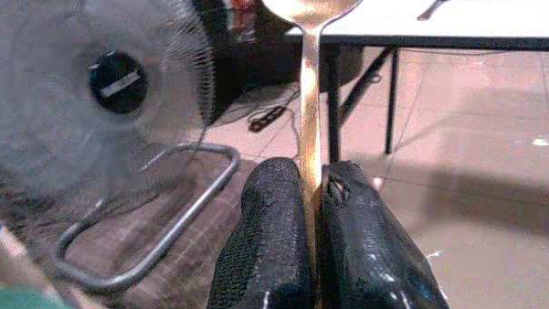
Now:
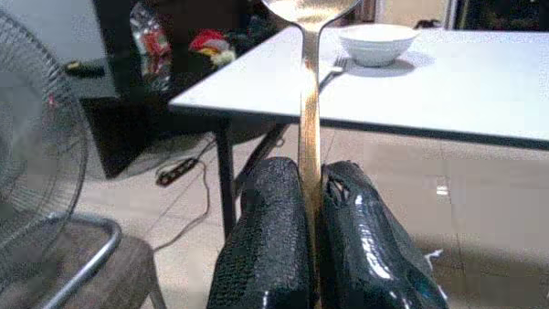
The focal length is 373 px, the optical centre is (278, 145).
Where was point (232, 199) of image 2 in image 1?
[337, 129]
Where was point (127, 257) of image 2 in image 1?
[247, 176]
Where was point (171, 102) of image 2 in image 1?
[286, 34]
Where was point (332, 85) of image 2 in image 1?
[441, 9]
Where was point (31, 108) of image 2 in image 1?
[174, 41]
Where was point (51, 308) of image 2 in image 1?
[195, 211]
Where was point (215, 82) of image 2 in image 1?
hidden
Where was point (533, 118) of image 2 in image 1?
out of view
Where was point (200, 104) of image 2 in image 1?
hidden
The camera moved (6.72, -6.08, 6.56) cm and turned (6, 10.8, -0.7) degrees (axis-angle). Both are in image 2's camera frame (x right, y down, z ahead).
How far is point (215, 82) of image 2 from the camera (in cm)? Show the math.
In image 1: hidden, so can't triangulate
Depth by eye ≈ 69.8 cm
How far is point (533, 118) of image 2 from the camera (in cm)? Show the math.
In image 1: out of view, so can't triangulate
Depth by eye ≈ 50.0 cm
